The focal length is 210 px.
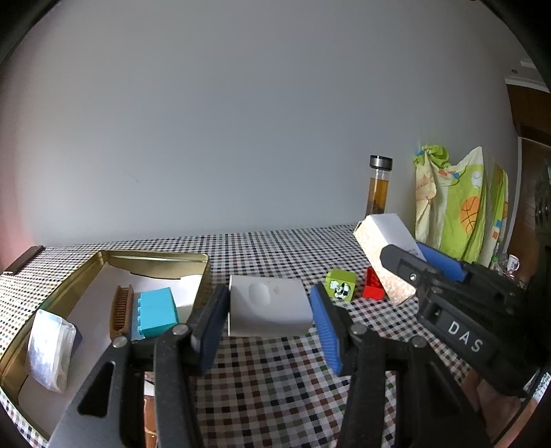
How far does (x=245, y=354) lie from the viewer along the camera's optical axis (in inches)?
7.42

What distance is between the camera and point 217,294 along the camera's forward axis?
10.6 cm

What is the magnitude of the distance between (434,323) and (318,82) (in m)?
0.577

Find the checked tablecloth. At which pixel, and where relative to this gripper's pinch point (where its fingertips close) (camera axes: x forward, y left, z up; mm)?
(276, 379), offset (30, -6, -98)

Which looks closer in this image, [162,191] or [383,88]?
[162,191]

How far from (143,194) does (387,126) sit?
2.383 feet

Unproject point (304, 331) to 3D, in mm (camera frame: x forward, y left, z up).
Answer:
(113, -20, -56)

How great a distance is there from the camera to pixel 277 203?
1.718 feet

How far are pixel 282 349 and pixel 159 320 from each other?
0.128 meters

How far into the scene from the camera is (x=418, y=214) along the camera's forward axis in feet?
1.927

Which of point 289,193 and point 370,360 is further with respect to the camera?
point 289,193

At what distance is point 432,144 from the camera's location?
1.969ft

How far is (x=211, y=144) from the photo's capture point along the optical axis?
433 millimetres

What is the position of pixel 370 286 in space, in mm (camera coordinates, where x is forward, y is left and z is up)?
(269, -143, -72)

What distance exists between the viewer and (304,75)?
0.420 metres

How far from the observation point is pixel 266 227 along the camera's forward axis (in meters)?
0.537

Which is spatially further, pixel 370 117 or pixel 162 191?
pixel 370 117

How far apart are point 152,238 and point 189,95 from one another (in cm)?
35.5

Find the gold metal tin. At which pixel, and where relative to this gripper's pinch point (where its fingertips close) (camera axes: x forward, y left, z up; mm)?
(148,257), offset (148, 182, 2)
